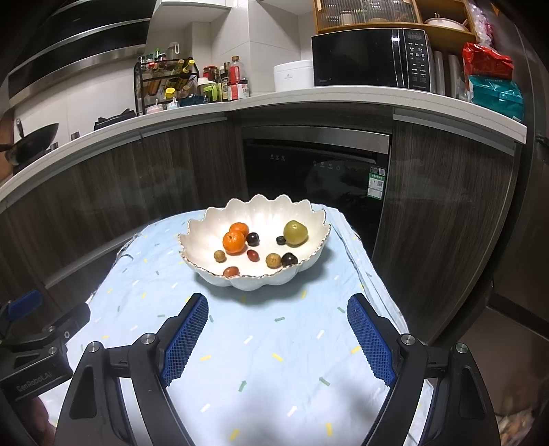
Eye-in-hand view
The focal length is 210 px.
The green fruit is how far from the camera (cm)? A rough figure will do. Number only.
41
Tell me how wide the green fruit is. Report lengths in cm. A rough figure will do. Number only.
5
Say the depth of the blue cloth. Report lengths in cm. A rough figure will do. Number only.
23
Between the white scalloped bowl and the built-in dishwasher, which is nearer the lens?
white scalloped bowl
